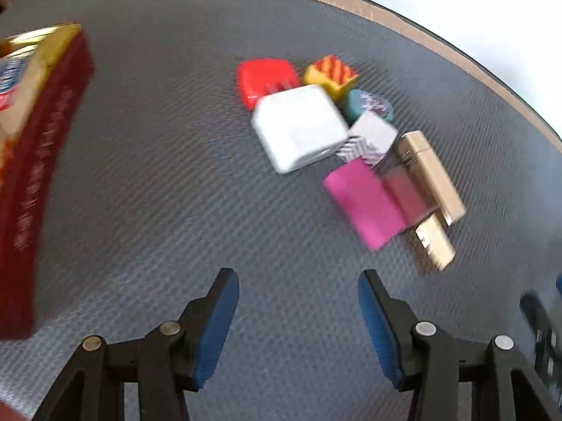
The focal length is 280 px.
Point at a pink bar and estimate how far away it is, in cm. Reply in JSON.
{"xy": [353, 186], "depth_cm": 19.6}
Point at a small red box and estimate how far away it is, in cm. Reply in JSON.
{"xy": [260, 77], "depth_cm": 21.2}
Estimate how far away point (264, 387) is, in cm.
14.2
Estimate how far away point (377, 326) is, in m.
0.084
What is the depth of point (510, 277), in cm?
22.6
